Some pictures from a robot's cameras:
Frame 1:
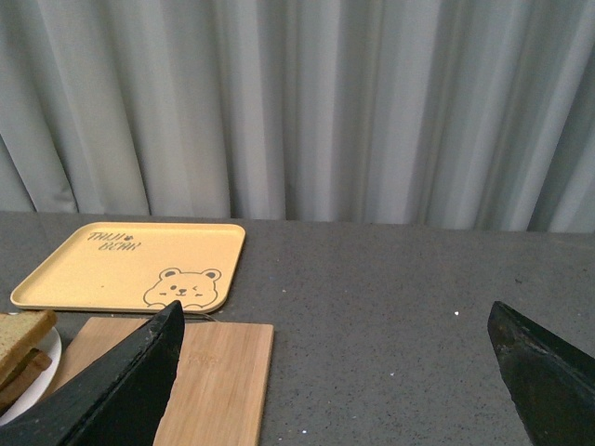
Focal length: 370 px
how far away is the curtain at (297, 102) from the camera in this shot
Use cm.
Roughly 65.7 cm.
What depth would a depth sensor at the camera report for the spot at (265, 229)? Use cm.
Roughly 69.9 cm.
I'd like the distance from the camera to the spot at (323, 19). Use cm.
Roughly 56.4 cm.
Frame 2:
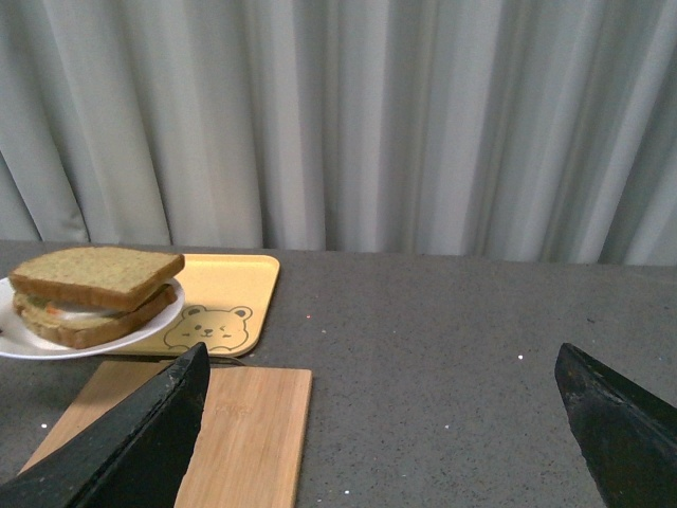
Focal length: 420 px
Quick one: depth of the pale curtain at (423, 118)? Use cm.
Roughly 65.1 cm.
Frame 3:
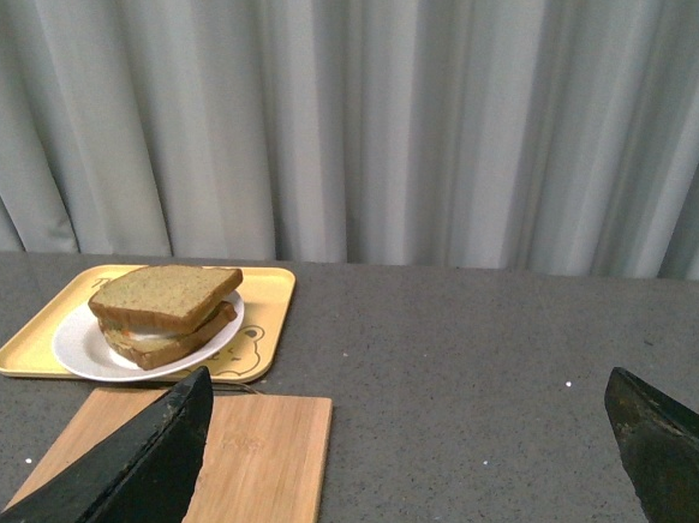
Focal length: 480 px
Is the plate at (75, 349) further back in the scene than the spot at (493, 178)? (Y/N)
N.
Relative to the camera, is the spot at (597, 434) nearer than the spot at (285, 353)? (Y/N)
Y.
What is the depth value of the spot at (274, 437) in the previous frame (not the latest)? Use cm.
Roughly 38.0 cm.
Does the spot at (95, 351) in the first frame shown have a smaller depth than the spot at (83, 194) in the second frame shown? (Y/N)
Y.
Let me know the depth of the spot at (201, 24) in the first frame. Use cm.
Roughly 56.7 cm.
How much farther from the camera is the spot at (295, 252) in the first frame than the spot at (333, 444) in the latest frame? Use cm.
20.7 cm.
